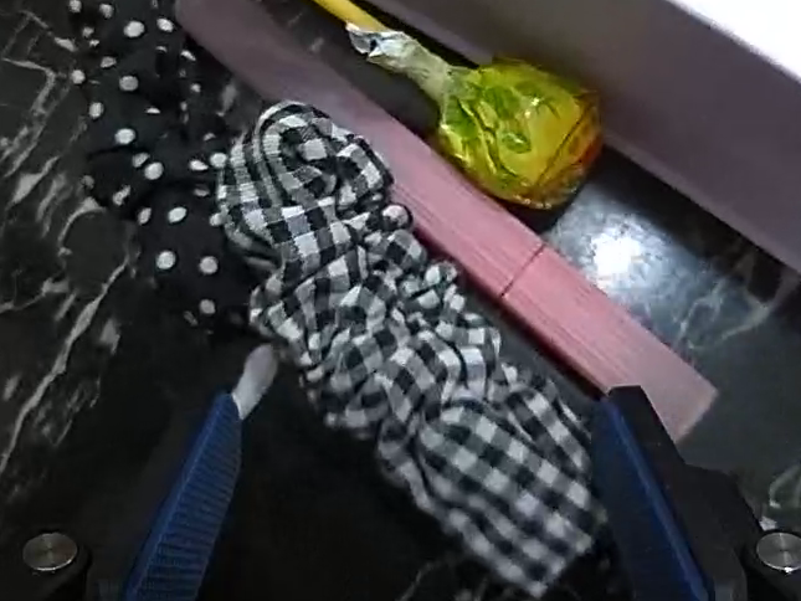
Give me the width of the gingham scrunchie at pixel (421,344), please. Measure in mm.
32 mm
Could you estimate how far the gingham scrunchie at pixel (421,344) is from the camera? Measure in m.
0.121 m
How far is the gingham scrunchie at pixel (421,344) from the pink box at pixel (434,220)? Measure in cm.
2.4 cm
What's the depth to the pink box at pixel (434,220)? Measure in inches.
5.3 in
